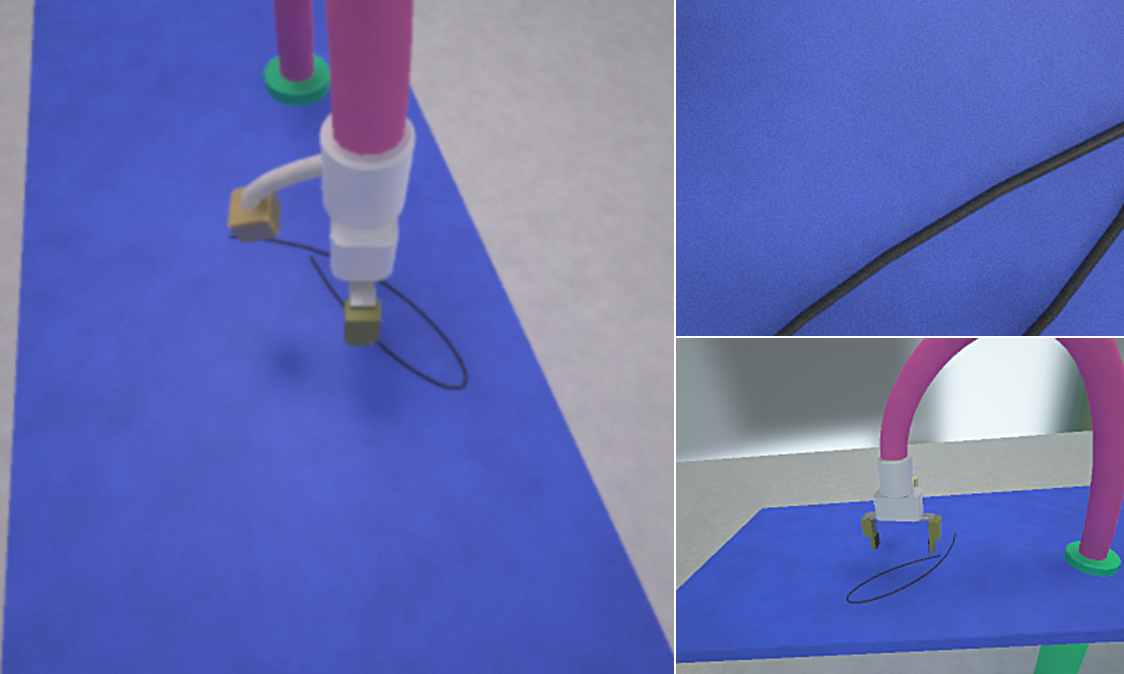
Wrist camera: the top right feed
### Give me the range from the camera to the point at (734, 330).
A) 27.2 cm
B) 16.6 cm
B

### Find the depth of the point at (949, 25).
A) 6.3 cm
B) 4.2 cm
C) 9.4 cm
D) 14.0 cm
D

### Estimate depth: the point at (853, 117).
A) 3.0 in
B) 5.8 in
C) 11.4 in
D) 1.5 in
B

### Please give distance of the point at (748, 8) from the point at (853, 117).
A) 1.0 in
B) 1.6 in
B

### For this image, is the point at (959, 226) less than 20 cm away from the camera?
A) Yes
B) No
A

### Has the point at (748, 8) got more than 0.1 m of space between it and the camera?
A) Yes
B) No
A

